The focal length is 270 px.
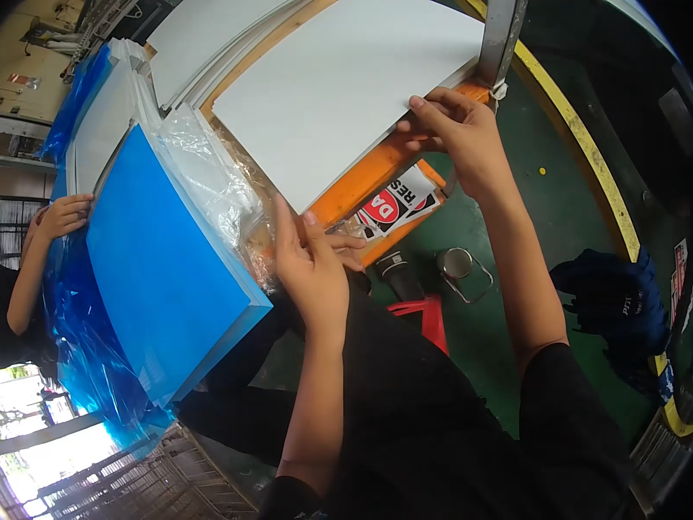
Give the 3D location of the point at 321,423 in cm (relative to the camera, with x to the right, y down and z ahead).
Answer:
(-2.9, 20.9, 29.2)

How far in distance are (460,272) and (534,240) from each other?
55.4cm

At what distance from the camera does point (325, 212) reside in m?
0.302

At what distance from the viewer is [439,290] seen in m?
0.953

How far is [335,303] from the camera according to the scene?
0.270m

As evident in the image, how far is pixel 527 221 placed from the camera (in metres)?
0.227

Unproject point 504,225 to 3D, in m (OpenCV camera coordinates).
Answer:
(0.159, -0.035, 0.230)

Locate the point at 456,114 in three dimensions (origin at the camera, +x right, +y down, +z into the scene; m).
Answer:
(0.117, -0.152, 0.232)

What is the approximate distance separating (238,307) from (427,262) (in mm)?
847

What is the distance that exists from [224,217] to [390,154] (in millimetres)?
198

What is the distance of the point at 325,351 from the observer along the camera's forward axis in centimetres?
27.5

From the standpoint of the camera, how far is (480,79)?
0.250 metres

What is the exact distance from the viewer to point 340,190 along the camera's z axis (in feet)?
0.993

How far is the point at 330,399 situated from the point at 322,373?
0.044 m

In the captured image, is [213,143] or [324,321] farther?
[213,143]

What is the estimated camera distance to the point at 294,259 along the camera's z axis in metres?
0.267

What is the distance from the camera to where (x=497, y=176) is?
0.210 metres

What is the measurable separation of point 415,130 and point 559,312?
11.67 inches

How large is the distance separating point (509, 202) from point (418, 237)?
74.5 cm
